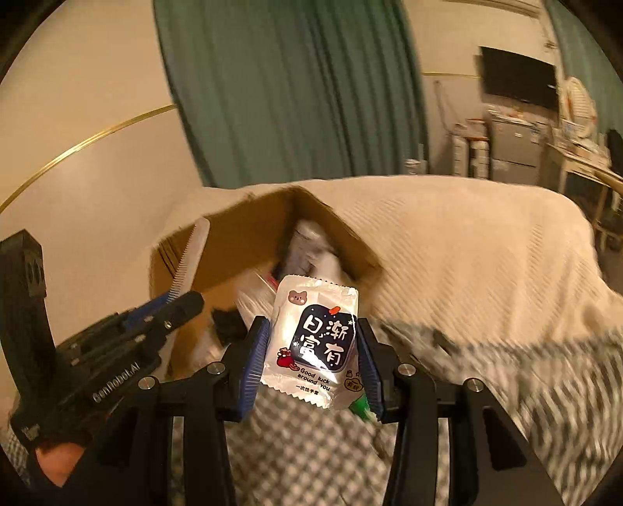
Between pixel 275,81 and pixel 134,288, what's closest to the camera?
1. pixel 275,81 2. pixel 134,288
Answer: 2
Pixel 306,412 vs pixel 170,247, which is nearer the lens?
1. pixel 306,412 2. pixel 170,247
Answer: 1
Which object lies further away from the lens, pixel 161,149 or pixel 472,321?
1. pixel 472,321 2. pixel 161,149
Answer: 2
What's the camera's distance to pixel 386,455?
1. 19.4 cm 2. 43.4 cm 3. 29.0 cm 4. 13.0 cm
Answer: 1
